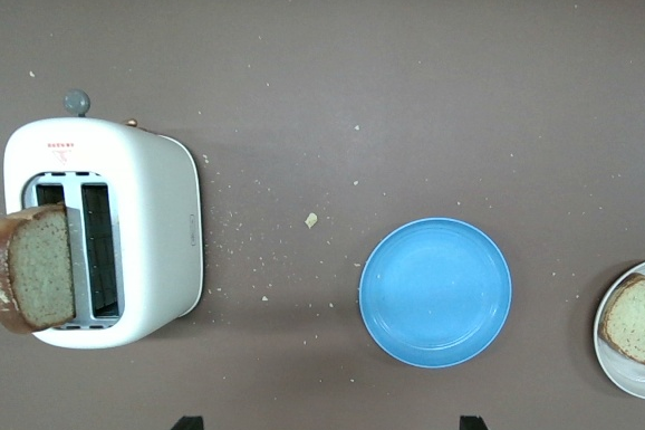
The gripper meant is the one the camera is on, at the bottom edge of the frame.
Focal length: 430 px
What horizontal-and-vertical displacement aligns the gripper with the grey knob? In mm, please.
258 millimetres left and 191 millimetres up
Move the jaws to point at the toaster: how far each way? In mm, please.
209 millimetres left and 118 millimetres up
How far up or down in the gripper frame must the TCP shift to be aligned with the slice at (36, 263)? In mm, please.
43 millimetres up
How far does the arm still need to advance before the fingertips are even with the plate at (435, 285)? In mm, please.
roughly 415 millimetres
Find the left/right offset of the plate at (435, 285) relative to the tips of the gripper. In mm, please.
110 millimetres right
